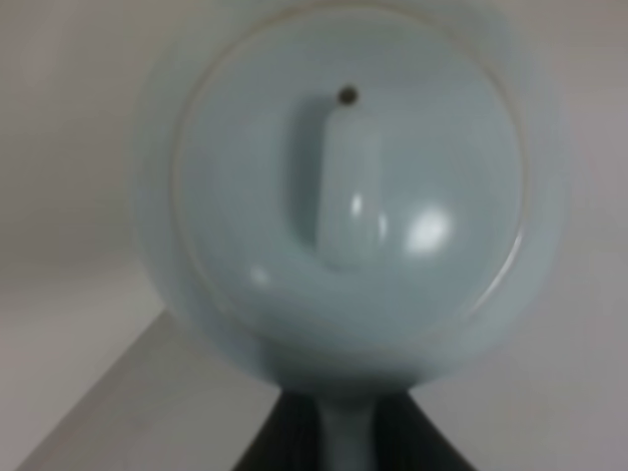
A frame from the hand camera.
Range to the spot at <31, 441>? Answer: The spot at <31, 441> sits about 29.5cm away.
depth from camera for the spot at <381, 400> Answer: 10.7cm, roughly.
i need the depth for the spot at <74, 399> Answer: The camera is 29.4cm from the spot at <74, 399>.
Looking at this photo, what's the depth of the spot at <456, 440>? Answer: It's 29.3cm away.
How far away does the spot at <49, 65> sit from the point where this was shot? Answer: Somewhere near 17.3cm.
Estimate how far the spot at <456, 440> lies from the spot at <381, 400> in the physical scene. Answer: The distance is about 20.7cm.
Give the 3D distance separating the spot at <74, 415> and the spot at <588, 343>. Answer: About 24.7cm, straight-line.
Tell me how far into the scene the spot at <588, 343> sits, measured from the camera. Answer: The depth is 27.5cm.
